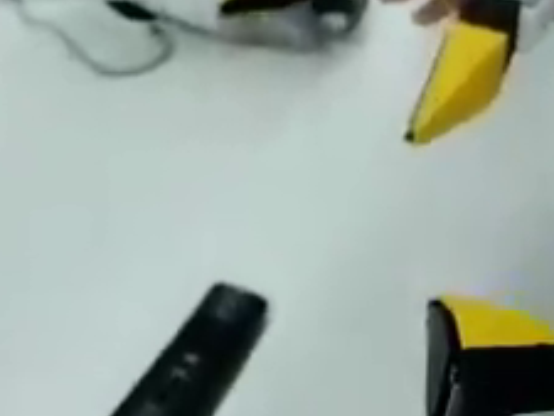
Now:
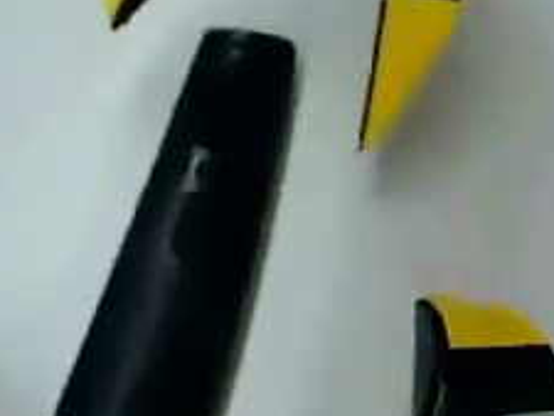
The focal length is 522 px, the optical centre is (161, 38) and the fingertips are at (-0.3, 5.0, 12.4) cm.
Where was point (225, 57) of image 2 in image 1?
[222, 304]
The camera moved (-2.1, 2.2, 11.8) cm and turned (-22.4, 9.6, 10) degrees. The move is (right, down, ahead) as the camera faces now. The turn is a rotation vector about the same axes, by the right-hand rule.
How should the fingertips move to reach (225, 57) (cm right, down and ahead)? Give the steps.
In image 1: (222, 304)
Lens distortion: too large to triangulate
Depth: about 19.3 cm
Right of the camera = (x - centre x) * depth / focal length = (225 - 161) * 19.3 / 522 = 2.4 cm
Down from the camera = (y - centre y) * depth / focal length = (57 - 38) * 19.3 / 522 = 0.7 cm
Offset = (right, down, depth) - fingertips = (2.4, 0.7, 19.3) - (-0.3, 5.0, 12.4) = (2.7, -4.3, 6.9) cm
Between the fingers? no
